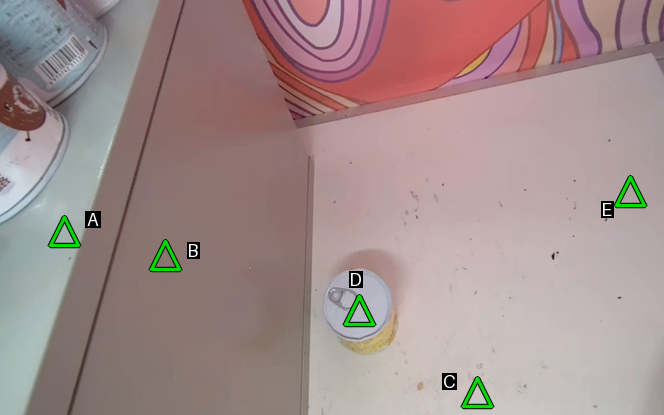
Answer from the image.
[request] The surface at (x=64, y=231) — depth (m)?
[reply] About 0.163m.
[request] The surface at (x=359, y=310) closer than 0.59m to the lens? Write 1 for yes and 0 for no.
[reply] 1
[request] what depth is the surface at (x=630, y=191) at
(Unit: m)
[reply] About 0.479m.
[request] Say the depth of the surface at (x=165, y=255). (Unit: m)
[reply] About 0.212m.
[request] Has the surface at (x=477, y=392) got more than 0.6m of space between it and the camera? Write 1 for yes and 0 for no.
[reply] 0
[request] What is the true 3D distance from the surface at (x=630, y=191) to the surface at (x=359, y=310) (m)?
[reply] About 0.327m.
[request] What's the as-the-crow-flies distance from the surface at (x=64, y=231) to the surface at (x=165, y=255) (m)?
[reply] About 0.058m.
